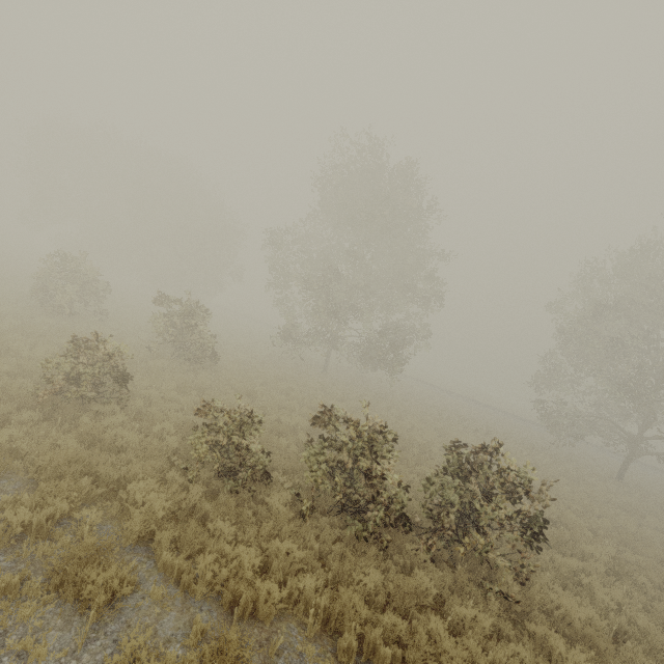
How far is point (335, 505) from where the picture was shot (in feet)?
27.9

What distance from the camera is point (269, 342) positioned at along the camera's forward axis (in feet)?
107

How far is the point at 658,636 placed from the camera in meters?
7.09

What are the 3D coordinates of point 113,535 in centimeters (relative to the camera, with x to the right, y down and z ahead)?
(-350, 327, 532)

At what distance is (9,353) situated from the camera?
36.1 feet

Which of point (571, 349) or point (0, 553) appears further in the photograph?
point (571, 349)

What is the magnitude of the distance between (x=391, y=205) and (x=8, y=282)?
980 inches

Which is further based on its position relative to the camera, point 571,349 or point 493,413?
point 493,413

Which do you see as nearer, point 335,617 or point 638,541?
point 335,617

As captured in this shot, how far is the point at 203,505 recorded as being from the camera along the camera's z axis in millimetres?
6863

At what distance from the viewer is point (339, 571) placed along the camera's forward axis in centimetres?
628

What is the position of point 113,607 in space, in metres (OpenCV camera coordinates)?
(-2.94, 3.71, 4.47)

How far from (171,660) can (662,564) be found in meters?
15.6

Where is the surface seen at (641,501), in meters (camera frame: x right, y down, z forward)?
(18.64, 10.21, 19.98)

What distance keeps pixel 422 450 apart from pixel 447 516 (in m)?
7.62

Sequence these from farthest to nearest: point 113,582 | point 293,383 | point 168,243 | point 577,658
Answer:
point 168,243, point 293,383, point 577,658, point 113,582

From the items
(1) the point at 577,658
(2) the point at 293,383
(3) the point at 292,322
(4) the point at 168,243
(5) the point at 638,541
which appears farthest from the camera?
(4) the point at 168,243

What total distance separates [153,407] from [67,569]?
631cm

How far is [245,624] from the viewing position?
16.0 ft

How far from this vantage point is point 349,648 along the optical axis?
4.93 metres

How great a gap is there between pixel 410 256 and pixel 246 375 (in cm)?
1524
